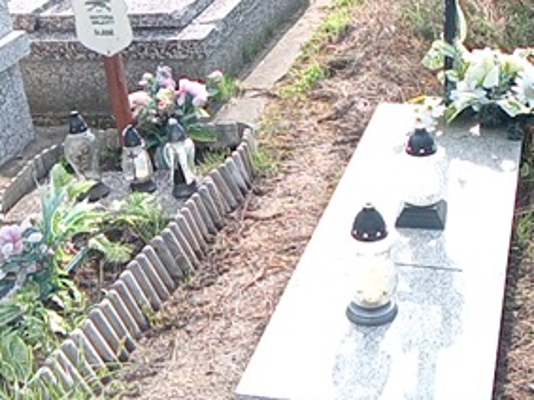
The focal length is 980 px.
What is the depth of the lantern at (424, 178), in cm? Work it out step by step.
Opposite edges: (426, 126), (416, 229)
True span ≈ 31.5 cm
Span in pixels = √((426 - 416)² + (229 - 126)²) = 103 px
Distance from the camera = focal length · true span / span in pixels = 980 · 31.5 / 103 = 299.7 cm
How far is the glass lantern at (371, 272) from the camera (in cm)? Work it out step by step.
Opposite edges: (371, 203), (371, 326)
True span ≈ 30.4 cm
Span in pixels = 326 - 203 = 123 px
Distance from the camera = focal length · true span / span in pixels = 980 · 30.4 / 123 = 242.2 cm
